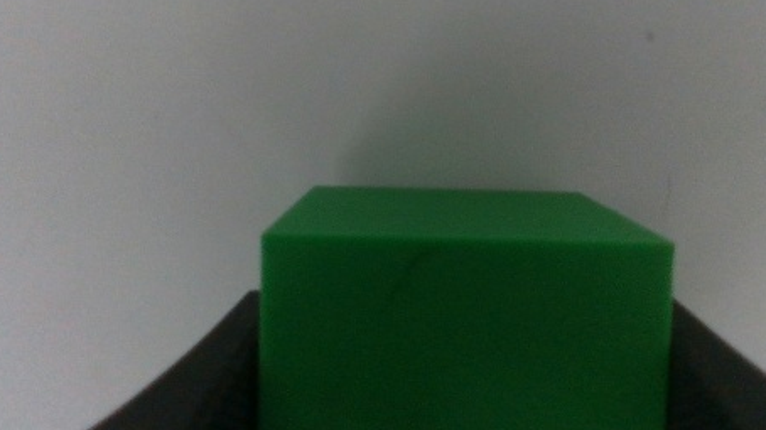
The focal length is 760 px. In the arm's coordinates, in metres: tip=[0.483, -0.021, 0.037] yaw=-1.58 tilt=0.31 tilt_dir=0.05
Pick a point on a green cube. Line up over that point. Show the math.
Green cube: pixel (466, 306)
Spot straight below the gripper: (451, 355)
Gap right in the image ≈ 0.001 m
Gap up in the image ≈ 0.013 m
Image right, in the arm's axes = (cos(yaw), sin(yaw)) = (cos(-1.58), sin(-1.58)) = (-0.009, -1.000)
Image up, in the arm's axes = (-sin(yaw), cos(yaw)) = (1.000, -0.009)
Move = gap right × image right + gap up × image up = 0.001 × (-0.009, -1.000) + 0.013 × (1.000, -0.009) = (0.013, -0.001) m
Target = tip + move = (0.483, -0.021) + (0.013, -0.001) = (0.496, -0.022) m
Distance to move = √(0.013² + (-0.001)²) = 0.013 m
Lined up before moving (within 0.02 m)? 0.013 < 0.02, so yes
